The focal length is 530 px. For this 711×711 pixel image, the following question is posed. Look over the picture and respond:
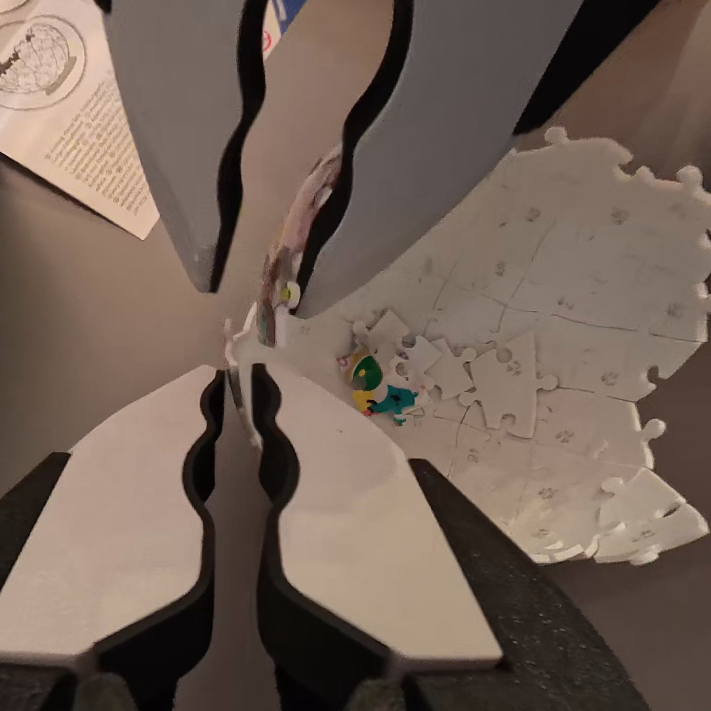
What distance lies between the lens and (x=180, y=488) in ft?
0.267

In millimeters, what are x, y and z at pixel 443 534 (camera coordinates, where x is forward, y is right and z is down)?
(83, 12, 28)

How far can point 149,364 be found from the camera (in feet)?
0.682

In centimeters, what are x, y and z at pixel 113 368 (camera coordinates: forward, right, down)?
(20.4, -10.2, 0.6)

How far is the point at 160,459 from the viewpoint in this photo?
0.087 m

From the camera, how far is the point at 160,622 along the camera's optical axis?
0.196 ft

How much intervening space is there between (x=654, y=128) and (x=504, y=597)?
10.80 inches

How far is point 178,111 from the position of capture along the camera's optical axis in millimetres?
92

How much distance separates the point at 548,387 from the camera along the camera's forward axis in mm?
196

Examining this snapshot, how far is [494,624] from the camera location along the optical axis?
7.0cm

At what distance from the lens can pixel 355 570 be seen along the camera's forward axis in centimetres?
7.3

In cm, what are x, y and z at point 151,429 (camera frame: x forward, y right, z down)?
(9.4, -4.0, 1.5)

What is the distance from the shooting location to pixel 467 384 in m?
0.209
